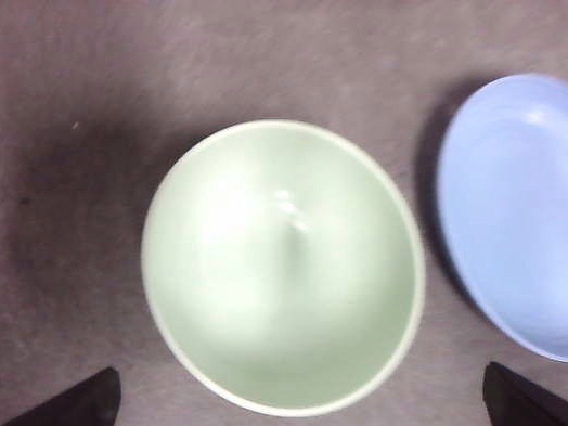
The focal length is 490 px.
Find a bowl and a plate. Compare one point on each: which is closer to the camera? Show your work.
Bowl: at (283, 266), depth: about 27.7 cm
Plate: at (545, 217), depth: about 35.6 cm
Comparison: 27.7 < 35.6
Closer to the camera: bowl
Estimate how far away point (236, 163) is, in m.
0.25
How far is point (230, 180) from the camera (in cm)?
25.4
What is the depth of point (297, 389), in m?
0.23
